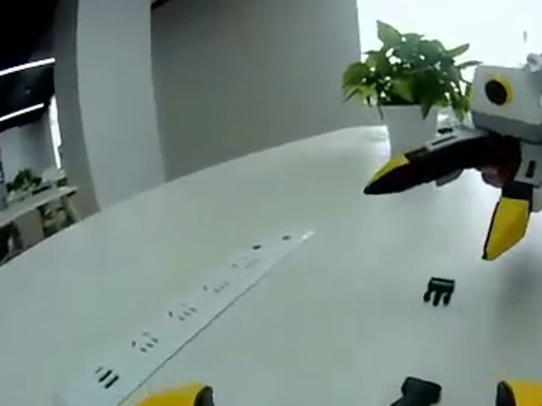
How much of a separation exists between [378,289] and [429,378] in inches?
3.79

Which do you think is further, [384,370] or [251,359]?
[251,359]

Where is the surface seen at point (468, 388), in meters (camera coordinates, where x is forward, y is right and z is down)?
(0.121, 0.098, 0.096)

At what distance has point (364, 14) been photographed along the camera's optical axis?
2041 millimetres

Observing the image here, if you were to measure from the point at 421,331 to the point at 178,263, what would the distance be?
0.26 metres

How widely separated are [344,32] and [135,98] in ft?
5.18

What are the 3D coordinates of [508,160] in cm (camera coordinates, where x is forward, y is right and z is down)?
(23.1, 21.0, -4.5)

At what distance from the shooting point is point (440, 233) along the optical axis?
0.30m

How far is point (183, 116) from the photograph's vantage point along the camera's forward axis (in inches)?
117.54

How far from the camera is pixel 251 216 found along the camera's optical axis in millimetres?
450

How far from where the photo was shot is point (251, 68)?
2.50 meters

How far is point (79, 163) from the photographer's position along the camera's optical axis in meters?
2.03

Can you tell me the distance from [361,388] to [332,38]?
7.949 ft

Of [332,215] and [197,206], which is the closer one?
[332,215]

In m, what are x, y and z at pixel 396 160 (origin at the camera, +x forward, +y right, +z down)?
(0.278, 0.114, -0.041)

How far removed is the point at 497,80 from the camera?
0.663ft

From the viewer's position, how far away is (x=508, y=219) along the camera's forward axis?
17.0 cm

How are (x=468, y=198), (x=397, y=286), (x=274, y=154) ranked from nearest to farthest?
(x=397, y=286) < (x=468, y=198) < (x=274, y=154)

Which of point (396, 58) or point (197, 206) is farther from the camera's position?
point (396, 58)

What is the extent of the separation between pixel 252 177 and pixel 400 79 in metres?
0.42

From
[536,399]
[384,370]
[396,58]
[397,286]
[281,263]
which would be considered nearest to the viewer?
[536,399]

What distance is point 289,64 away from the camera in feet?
7.70

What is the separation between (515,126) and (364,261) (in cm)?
18.4
